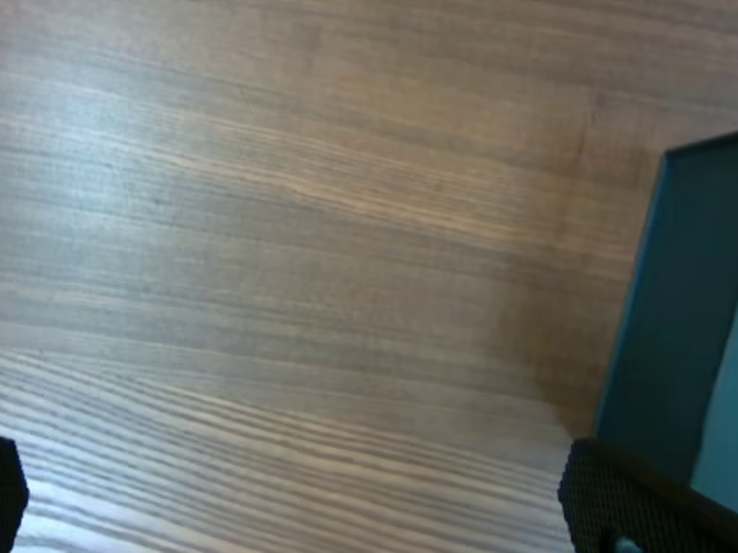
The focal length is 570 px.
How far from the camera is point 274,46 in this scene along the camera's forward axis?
1.044 ft

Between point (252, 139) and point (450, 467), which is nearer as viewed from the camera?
point (252, 139)

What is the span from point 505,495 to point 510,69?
249mm

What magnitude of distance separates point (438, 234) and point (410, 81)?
0.09 meters

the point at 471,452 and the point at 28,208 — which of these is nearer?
the point at 28,208

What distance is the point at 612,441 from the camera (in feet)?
1.10

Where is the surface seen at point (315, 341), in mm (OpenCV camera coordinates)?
(-32, 38, 330)

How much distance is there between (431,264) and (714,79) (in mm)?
196

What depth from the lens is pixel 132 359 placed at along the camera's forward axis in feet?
1.04

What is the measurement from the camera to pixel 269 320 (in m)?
0.33

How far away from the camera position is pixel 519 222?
1.121ft

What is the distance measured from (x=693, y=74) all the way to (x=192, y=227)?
30.3cm

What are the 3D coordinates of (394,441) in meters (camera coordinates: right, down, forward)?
(0.014, 0.096, 0.340)

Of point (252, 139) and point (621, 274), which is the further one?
point (621, 274)

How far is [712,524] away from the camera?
0.07 metres

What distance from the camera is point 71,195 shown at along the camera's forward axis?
0.31 metres

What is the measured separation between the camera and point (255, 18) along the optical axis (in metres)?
0.32

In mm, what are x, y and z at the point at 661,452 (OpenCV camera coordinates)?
(140, 85, 294)

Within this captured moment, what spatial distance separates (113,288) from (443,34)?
0.24 m

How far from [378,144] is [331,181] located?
34 millimetres

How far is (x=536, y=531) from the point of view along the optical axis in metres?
0.35
